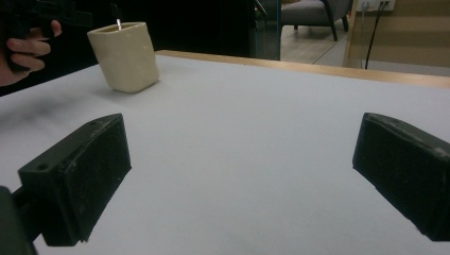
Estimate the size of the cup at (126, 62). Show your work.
Actual span ≈ 13.4 cm
Endpoints: (115, 25), (136, 92)
Apparent span = sqrt((136 - 115)^2 + (92 - 25)^2) = 70 px
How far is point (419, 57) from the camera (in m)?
1.223
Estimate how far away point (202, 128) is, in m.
0.301
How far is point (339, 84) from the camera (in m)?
0.357
